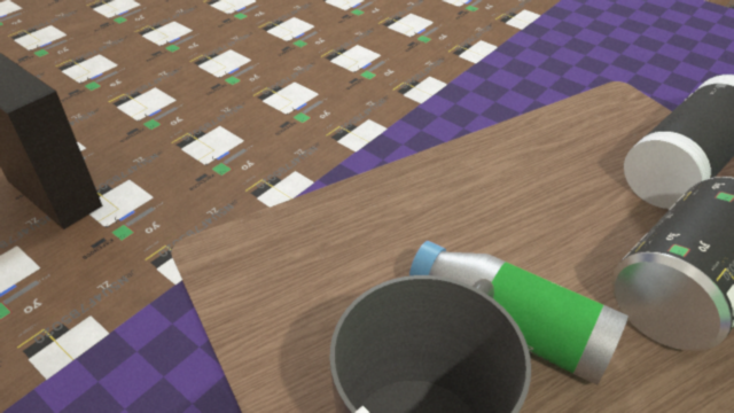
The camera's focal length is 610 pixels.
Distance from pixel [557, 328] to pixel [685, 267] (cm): 8.3
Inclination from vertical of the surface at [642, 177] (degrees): 0
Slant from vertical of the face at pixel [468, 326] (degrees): 2
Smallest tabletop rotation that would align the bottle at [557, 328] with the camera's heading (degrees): 58
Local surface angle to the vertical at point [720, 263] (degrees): 70
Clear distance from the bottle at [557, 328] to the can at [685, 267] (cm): 1.9
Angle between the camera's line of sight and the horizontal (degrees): 44
